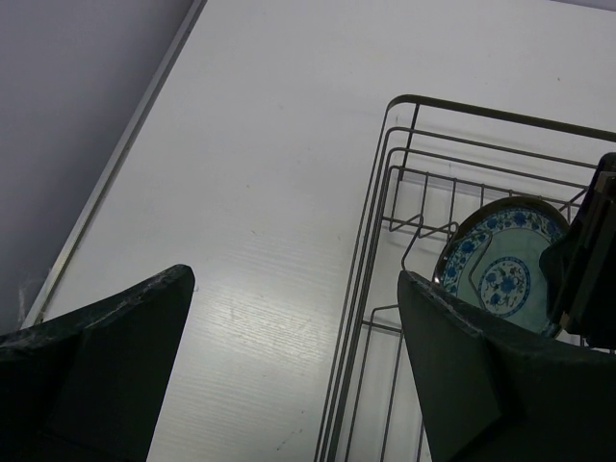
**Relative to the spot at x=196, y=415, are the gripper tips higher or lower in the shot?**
higher

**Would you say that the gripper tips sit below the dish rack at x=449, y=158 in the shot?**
yes

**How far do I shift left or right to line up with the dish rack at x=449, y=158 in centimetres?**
17 centimeters right

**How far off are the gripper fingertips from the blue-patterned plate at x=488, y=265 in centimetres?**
24 centimeters

